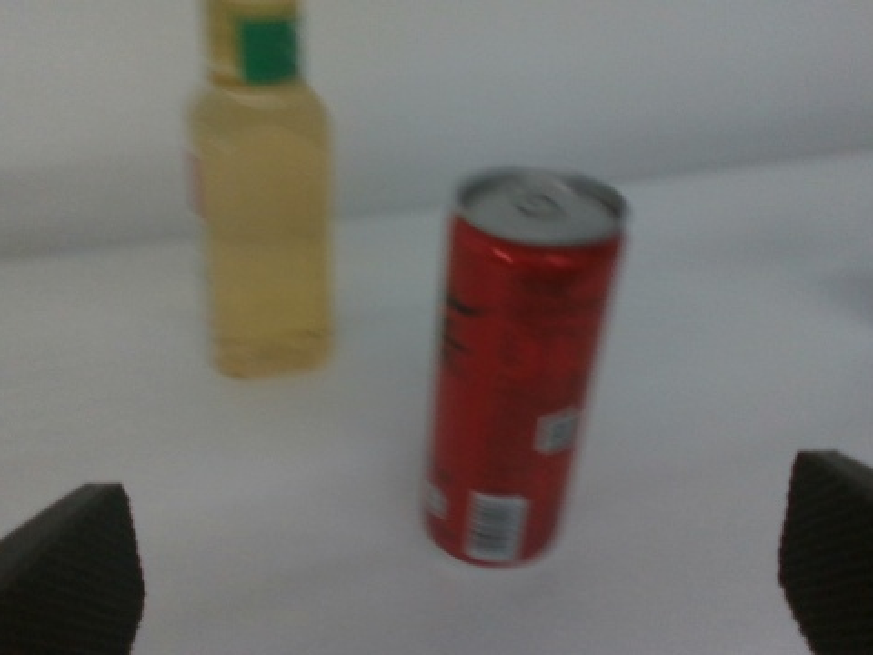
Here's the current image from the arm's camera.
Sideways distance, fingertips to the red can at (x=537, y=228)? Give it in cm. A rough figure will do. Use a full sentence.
Laterally, the red can lies away from the gripper tips by 3 cm to the right.
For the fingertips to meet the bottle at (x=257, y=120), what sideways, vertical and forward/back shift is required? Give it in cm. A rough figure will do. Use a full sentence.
Relative to the gripper's fingertips, the bottle at (x=257, y=120) is positioned 7 cm to the left, 2 cm up and 25 cm forward.
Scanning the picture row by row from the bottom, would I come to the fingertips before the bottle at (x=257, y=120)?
Yes.
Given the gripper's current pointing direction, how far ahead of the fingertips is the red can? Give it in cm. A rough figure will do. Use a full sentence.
The gripper's remaining advance to be level with the red can is 14 cm.
